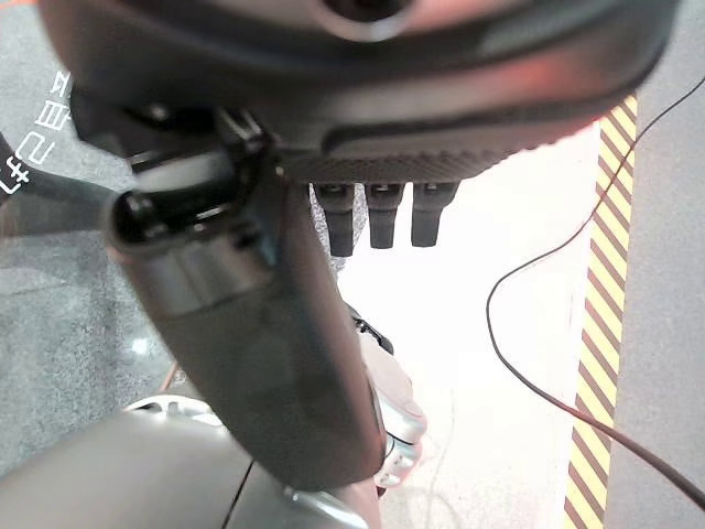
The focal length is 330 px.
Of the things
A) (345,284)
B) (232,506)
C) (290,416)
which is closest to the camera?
(290,416)

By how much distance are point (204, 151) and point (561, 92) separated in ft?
0.17

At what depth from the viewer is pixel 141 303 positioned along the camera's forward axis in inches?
2.36

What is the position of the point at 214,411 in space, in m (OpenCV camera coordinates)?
(-0.031, 0.031, 0.075)

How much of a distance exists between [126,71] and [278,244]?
32 mm

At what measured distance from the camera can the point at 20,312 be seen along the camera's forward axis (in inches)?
28.70

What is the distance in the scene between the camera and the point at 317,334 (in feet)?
0.23

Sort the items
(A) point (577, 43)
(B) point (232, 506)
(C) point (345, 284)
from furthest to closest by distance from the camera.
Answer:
1. (C) point (345, 284)
2. (B) point (232, 506)
3. (A) point (577, 43)

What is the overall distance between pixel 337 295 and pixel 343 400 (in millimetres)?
27

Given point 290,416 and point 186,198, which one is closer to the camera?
point 186,198

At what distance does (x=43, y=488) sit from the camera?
0.558 feet

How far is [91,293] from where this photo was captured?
728mm

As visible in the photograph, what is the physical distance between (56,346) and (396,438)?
814 mm

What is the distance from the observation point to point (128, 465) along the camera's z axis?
0.601 ft

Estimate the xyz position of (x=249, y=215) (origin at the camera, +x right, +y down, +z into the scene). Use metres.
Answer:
(-0.017, -0.010, 0.055)

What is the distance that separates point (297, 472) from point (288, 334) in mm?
50

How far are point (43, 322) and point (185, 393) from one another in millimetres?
739

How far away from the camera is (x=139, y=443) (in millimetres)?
199

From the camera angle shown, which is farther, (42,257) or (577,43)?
(42,257)

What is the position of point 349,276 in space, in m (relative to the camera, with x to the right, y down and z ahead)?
(-0.006, 0.001, 0.681)

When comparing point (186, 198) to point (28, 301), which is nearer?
point (186, 198)

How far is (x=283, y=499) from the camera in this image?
153mm

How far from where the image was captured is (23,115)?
2.355 feet
